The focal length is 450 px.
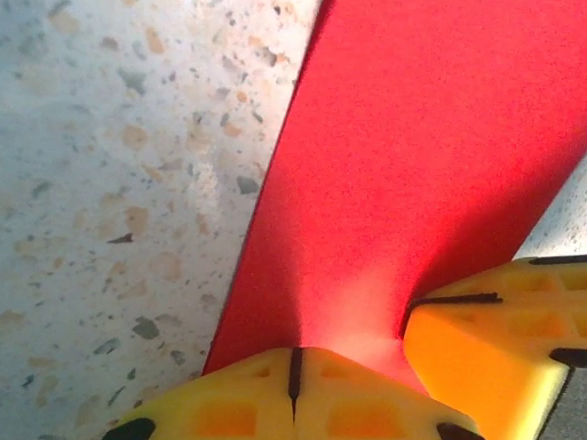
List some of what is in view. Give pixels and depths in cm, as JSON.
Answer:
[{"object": "red sheet", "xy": [436, 128], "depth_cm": 9.4}]

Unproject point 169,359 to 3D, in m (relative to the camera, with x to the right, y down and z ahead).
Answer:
(-0.020, 0.023, 0.073)

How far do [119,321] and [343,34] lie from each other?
5.5cm

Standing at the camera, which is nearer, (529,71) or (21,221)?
(21,221)

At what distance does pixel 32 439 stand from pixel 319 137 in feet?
0.203

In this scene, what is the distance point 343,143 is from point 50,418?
0.204 ft

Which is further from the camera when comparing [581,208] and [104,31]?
[581,208]

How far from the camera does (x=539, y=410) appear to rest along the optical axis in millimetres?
88

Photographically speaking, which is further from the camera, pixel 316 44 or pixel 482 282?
pixel 482 282

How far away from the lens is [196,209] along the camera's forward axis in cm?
6.4

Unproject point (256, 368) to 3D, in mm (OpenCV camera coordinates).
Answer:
(-7, 26, 80)

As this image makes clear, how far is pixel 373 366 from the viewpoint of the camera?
0.117 metres

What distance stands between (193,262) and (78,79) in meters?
0.031

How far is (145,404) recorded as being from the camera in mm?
73

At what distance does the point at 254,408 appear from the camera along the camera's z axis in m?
0.069

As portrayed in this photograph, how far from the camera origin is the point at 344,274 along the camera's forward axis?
9.4cm

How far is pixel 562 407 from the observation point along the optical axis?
0.086 metres

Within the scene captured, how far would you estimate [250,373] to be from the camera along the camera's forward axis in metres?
0.078
